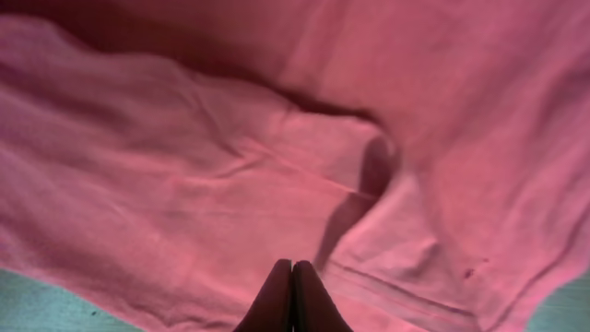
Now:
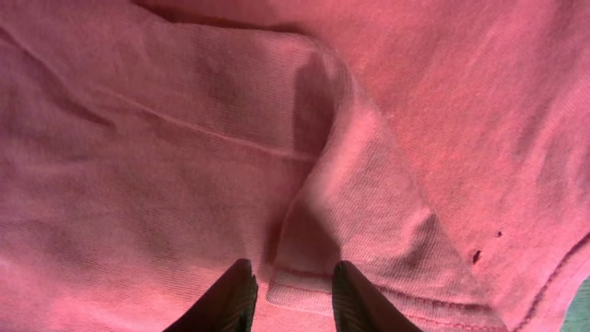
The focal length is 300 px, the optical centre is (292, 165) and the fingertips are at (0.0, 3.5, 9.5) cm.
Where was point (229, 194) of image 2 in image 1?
[312, 211]
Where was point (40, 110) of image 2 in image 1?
[203, 145]
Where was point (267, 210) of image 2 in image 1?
[335, 225]
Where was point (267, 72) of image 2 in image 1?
[349, 142]
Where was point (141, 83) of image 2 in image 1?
[270, 138]
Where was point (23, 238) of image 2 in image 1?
[172, 222]
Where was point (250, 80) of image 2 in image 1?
[337, 146]
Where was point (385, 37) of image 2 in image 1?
[426, 128]
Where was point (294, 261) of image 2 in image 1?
[342, 260]
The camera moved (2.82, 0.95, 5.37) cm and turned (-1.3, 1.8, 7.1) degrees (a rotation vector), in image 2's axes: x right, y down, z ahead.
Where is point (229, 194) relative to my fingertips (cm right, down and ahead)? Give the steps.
In image 1: (312, 211)
Lens distortion: small
With the camera's turn undone = (312, 211) rotated by (1.3, -1.8, -7.1) degrees = (308, 202)
Parallax in x = 308 − 229 = 79 px
Pixels from centre = 308 − 292 = 16 px
Depth = (focal length × move right − pixels from centre × move ahead) ÷ parallax = (300 × 2.82 − 16 × 5.37) ÷ 79 = (846 − 85.92) ÷ 79 = 760.08 ÷ 79 = 9.6 cm
Right of the camera = (x − centre x) × depth ÷ focal length = (229 − 292) × 9.6 ÷ 300 = -2.0 cm
Down from the camera = (y − centre y) × depth ÷ focal length = (194 − 165) × 9.6 ÷ 300 = 0.9 cm
From the fingertips = (right, down, depth) − fingertips = (-2.0, 0.9, 9.6) − (0.0, 3.5, 9.5) = (-2.0, -2.6, 0.1) cm
Between the fingers? no
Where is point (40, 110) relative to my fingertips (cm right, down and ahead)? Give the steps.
In image 1: (203, 145)
Lens distortion: small
With the camera's turn undone = (203, 145) rotated by (1.3, -1.8, -7.1) degrees = (190, 150)
Parallax in x = 190 − 40 = 150 px
Pixels from centre = 190 − 292 = -102 px
Depth = (focal length × move right − pixels from centre × move ahead) ÷ parallax = (300 × 2.82 − (-102) × 5.37) ÷ 150 = (846 − (-547.74)) ÷ 150 = 1393.74 ÷ 150 = 9.3 cm
Right of the camera = (x − centre x) × depth ÷ focal length = (40 − 292) × 9.3 ÷ 300 = -7.8 cm
Down from the camera = (y − centre y) × depth ÷ focal length = (110 − 165) × 9.3 ÷ 300 = -1.7 cm
From the fingertips = (right, down, depth) − fingertips = (-7.8, -1.7, 9.3) − (0.0, 3.5, 9.5) = (-7.8, -5.2, -0.2) cm
Between the fingers? no
